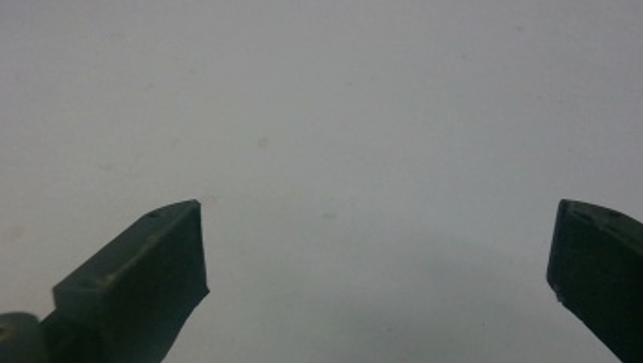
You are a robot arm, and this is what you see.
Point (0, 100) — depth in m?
0.254 metres
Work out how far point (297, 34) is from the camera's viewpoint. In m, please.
0.279 metres
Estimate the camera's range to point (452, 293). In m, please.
0.157 metres
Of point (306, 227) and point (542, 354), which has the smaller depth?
point (542, 354)
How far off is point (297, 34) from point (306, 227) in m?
0.157 metres
